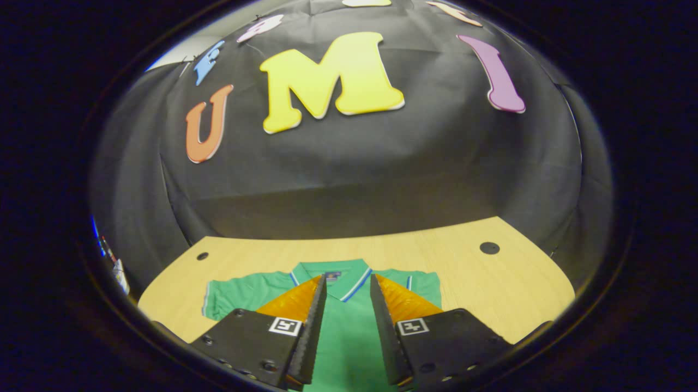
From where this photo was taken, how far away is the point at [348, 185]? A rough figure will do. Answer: 40 cm.
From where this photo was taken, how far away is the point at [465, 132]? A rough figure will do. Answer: 30 cm.
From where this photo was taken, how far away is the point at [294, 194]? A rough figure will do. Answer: 42 cm.
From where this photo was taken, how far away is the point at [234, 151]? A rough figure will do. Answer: 41 cm.
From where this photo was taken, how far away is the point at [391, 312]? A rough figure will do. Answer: 8 cm.
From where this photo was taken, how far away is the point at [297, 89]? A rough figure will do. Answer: 33 cm.
